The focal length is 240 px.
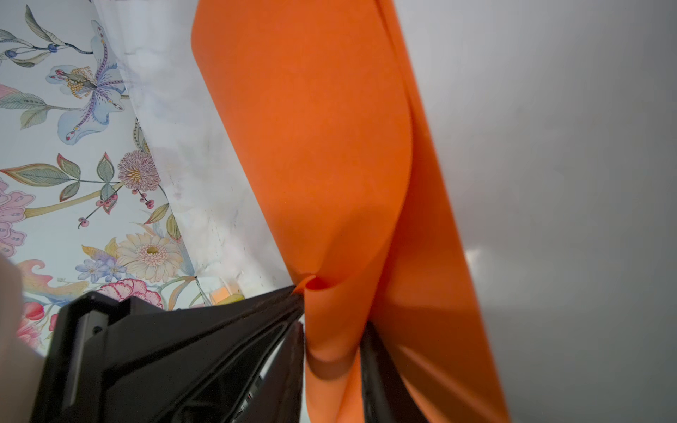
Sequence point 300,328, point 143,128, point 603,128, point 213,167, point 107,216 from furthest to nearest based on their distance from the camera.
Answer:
1. point 107,216
2. point 143,128
3. point 213,167
4. point 300,328
5. point 603,128

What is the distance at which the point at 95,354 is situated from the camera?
0.309 ft

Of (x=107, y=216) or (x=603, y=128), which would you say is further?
(x=107, y=216)

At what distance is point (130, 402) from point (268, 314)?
0.174 feet

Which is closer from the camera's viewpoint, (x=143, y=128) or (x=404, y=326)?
(x=404, y=326)

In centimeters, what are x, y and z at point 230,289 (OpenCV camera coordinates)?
(-12.3, 10.4, 29.4)

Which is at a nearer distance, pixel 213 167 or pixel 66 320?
pixel 66 320

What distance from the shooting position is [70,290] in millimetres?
495

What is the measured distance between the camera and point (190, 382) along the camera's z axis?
0.296 feet

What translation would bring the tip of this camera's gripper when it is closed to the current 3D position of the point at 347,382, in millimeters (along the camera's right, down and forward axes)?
(9, 20, 3)

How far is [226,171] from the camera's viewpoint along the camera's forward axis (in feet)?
0.544

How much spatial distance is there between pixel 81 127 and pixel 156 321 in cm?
61.3

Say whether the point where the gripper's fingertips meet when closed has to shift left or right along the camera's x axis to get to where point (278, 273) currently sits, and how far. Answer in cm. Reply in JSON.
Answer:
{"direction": "left", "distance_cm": 3.2}

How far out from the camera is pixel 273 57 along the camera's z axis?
80 mm

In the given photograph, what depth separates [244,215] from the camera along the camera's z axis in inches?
6.51

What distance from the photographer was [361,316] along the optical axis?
0.275ft

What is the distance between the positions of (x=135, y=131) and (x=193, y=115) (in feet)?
1.658

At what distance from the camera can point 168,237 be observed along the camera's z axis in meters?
0.598

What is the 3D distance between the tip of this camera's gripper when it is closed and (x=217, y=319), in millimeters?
51

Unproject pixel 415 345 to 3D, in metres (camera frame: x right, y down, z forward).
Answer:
(0.028, 0.044, 0.077)

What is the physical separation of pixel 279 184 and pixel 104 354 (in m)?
0.093

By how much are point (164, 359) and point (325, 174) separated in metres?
0.095

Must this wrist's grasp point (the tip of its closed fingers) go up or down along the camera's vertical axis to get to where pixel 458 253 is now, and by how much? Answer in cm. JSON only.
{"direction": "up", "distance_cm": 3.8}

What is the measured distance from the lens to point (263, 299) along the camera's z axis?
11.6cm

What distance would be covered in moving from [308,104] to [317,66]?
0.011m

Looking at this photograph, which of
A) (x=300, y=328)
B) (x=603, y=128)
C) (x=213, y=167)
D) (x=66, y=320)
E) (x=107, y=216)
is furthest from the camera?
(x=107, y=216)

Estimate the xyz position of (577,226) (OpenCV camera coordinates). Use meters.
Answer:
(0.042, 0.004, 0.040)
